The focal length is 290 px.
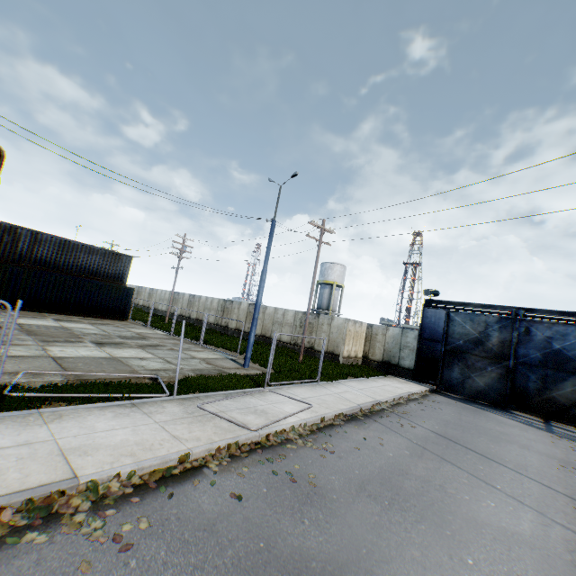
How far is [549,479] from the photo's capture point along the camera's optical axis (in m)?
7.85

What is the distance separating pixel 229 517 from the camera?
13.9 feet

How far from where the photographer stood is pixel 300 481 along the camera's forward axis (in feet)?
18.1

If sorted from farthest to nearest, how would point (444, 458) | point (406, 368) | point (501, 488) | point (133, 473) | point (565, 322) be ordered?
1. point (406, 368)
2. point (565, 322)
3. point (444, 458)
4. point (501, 488)
5. point (133, 473)

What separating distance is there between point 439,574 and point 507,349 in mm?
18501

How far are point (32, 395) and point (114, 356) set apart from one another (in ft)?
17.2

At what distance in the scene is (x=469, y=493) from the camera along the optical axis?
624 centimetres

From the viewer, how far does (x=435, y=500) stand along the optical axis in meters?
5.70

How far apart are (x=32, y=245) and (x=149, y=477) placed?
83.0 feet

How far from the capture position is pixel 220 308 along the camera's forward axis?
3167 cm

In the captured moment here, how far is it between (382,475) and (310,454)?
1.62 m

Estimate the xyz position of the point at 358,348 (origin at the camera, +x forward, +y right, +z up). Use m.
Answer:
(23.31, 5.72, -4.92)

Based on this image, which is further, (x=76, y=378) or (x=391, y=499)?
(x=76, y=378)

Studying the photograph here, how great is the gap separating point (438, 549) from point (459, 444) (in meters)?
6.14

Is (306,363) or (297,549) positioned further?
(306,363)

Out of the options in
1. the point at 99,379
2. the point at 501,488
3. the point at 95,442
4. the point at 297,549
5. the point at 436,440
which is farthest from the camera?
the point at 436,440

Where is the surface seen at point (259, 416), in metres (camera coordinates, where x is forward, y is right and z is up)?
(8.03, -0.79, -3.58)

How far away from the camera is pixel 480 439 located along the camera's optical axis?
33.8 ft

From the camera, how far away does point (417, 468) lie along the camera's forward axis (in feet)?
23.0

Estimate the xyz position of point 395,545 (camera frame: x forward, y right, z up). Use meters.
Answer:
(4.27, 1.59, -3.82)

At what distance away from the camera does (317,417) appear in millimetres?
8859

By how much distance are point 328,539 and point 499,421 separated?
13.8m

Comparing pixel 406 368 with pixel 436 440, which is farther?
pixel 406 368
